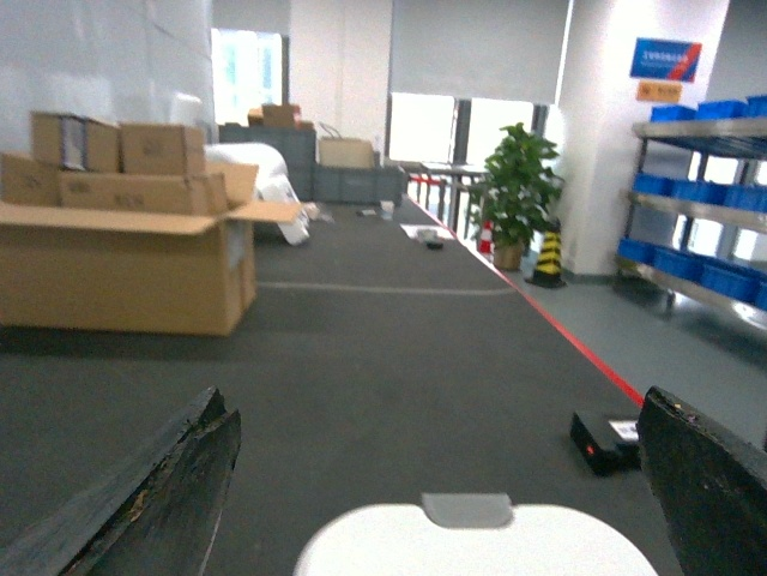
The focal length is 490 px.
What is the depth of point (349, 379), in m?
0.878
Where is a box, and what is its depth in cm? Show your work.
Location: (156, 149)
Edges: (121, 149), (203, 149)
Size in pixels = 203 - 121 = 82 px
Real size: about 16.0 cm
Distance = focal length * real size / size in pixels = 490 * 16.0 / 82 = 95.6 cm
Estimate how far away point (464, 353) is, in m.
1.015
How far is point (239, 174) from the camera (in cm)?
120.4
